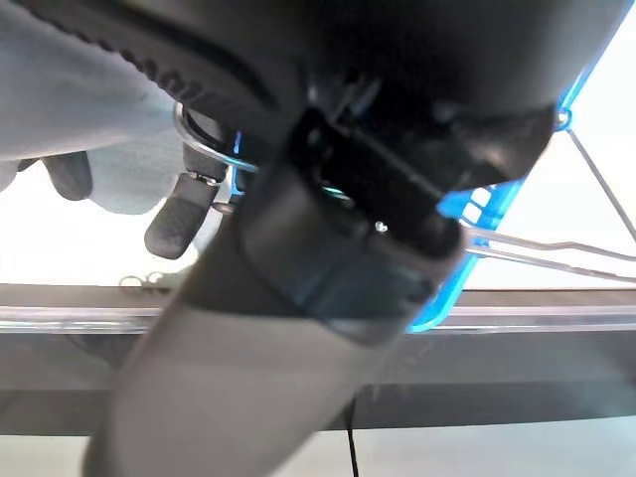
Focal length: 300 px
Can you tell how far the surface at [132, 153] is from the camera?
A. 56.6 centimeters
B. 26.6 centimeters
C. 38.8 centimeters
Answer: C
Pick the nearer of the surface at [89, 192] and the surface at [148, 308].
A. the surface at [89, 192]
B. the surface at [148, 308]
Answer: A
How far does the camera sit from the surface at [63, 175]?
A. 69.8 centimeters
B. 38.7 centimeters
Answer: B
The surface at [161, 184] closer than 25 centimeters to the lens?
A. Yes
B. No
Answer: B
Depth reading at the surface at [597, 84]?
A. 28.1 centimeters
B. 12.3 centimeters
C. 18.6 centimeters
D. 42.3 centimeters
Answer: D
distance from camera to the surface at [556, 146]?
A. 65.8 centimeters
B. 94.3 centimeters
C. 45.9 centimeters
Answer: C
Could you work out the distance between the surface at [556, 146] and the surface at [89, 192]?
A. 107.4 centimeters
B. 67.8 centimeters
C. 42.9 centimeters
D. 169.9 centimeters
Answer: B
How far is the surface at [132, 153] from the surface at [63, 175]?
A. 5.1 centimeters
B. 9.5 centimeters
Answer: B
